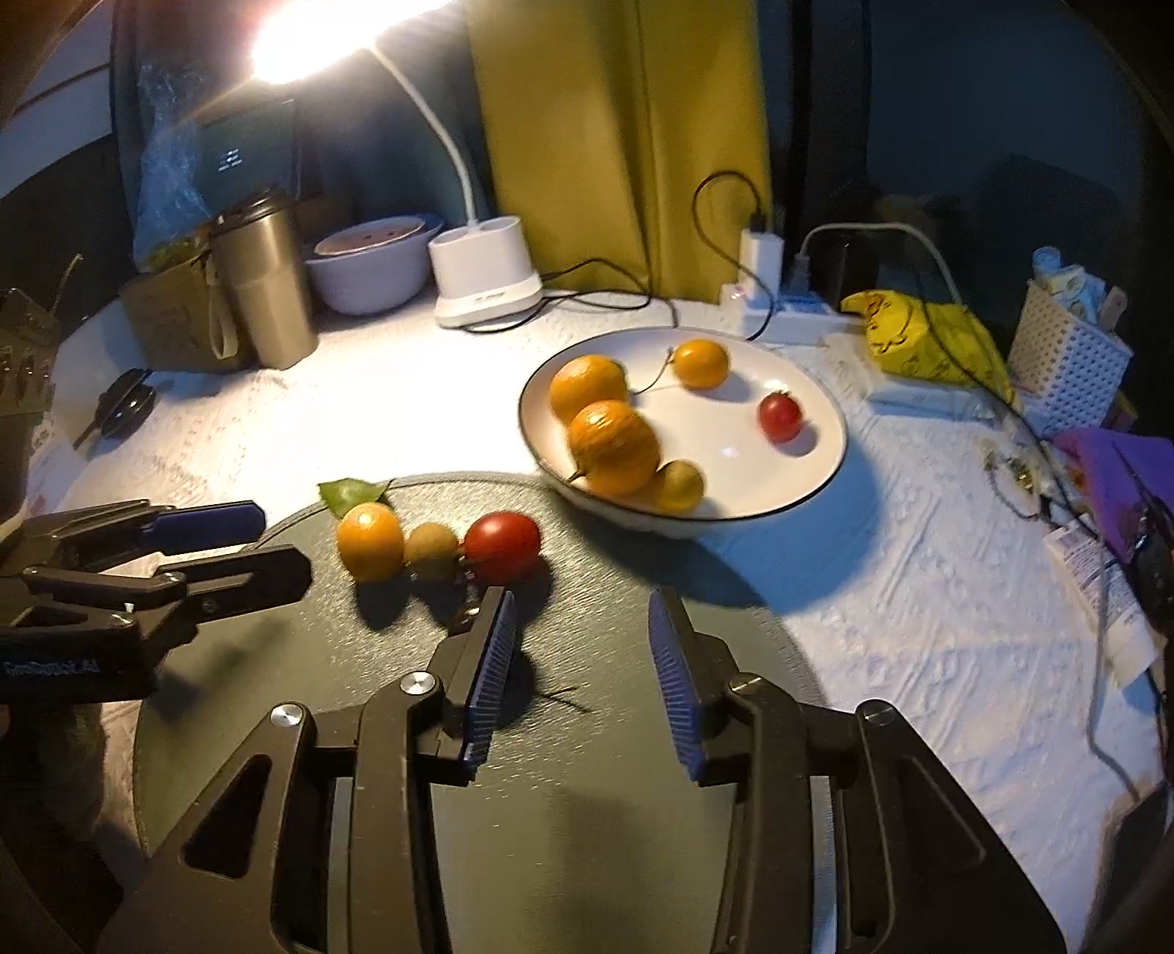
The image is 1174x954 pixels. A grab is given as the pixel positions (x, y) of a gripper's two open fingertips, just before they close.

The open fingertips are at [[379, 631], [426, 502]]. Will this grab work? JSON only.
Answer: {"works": true}

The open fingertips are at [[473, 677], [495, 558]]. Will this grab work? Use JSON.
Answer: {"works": false, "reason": "finger_hits_object"}

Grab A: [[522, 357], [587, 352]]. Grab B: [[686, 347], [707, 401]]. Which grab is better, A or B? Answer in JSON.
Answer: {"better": "B", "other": "misses"}

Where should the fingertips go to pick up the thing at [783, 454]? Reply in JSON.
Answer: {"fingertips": [[510, 401], [586, 398]]}

